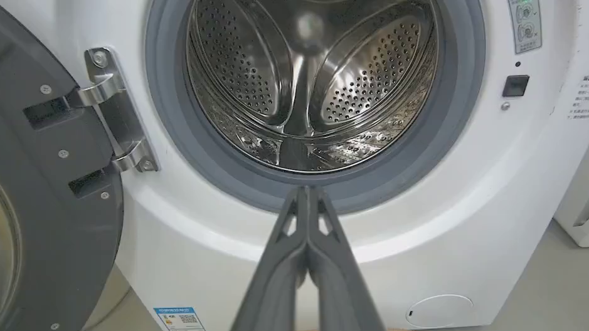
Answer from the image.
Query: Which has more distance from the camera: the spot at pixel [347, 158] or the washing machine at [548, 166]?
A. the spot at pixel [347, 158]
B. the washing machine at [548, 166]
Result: A
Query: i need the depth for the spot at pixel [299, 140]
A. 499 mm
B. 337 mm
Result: A
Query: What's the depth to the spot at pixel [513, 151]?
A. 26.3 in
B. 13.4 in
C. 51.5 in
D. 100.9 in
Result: B
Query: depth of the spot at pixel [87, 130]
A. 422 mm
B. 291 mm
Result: B
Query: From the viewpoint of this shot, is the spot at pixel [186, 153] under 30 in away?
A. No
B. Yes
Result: B
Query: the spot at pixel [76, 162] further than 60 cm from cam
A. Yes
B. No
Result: B
